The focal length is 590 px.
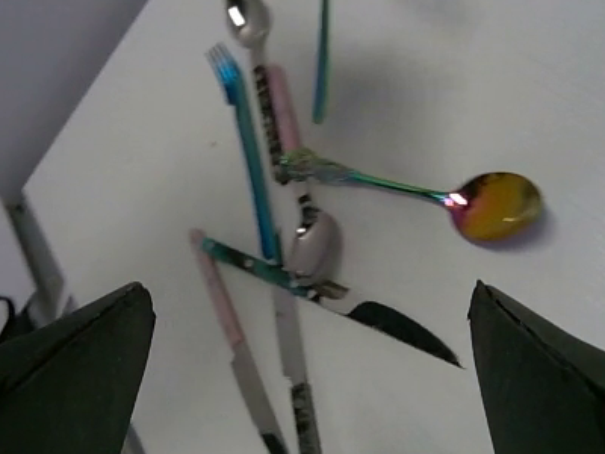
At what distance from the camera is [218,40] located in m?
0.571

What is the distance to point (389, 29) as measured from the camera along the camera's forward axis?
439 millimetres

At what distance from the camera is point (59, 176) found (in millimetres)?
679

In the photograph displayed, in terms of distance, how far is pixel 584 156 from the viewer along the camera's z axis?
32.0 centimetres

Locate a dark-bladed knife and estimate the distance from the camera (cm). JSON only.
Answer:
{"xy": [404, 333], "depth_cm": 35.4}

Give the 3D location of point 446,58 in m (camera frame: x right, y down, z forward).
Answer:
(0.099, -0.115, 0.398)

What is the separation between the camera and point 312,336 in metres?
0.397

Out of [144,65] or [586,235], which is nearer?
[586,235]

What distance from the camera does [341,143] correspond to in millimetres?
434

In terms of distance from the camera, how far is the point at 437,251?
14.12 inches

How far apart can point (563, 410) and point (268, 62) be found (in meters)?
0.462

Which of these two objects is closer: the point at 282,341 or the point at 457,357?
the point at 457,357

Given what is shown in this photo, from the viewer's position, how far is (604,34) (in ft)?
1.096

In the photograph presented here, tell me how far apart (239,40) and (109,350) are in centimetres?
45.4

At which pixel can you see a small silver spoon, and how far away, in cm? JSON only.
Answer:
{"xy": [248, 11], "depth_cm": 51.9}

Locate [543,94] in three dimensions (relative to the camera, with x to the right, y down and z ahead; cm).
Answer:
(14.4, -7.9, 34.6)

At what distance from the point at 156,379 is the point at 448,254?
26.3 centimetres

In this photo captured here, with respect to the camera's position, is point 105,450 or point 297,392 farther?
point 297,392

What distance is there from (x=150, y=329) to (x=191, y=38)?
50.3 centimetres
